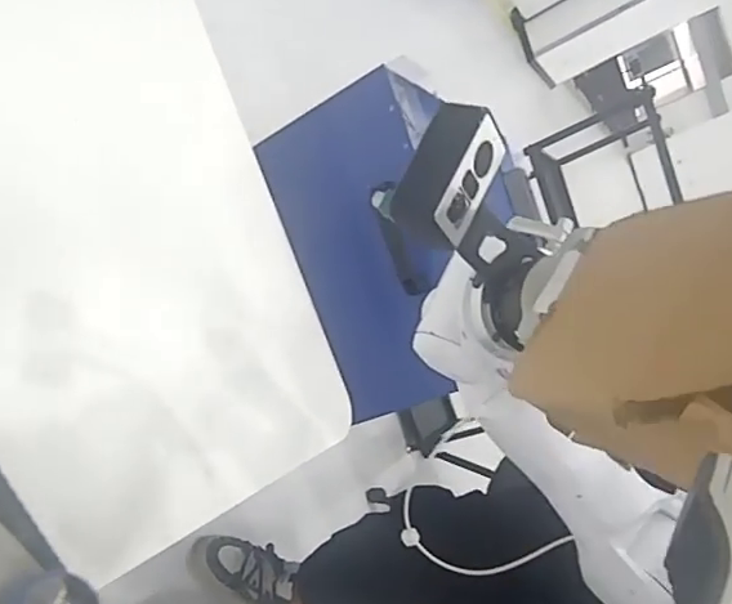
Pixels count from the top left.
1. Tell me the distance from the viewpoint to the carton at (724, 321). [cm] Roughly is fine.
16 centimetres
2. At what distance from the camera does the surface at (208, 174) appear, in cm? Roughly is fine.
69 centimetres
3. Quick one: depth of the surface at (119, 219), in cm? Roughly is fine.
56 centimetres
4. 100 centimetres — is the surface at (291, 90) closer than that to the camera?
no
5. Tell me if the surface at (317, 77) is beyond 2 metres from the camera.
yes
